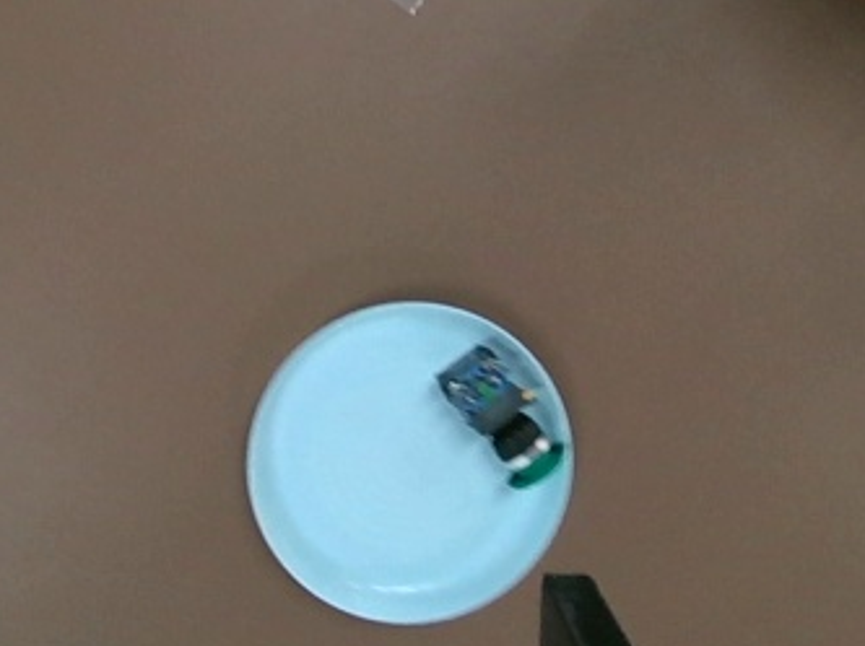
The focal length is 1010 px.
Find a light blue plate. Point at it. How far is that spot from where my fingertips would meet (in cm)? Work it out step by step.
Where the fingertips would meet: at (249, 596), depth ≈ 16.4 cm
Light blue plate: at (388, 504), depth ≈ 58.2 cm
Forward = object depth - fingertip depth = 58.2 - 16.4 = 41.8 cm
Right of the fingertips ≈ 5.4 cm
Down from the fingertips ≈ 10.5 cm
Distance = √(forward² + right² + down²) = √(41.8² + 5.4² + 10.5²) = 43.4 cm
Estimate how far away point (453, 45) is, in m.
0.577
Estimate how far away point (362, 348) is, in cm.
57.7
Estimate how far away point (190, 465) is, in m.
0.574
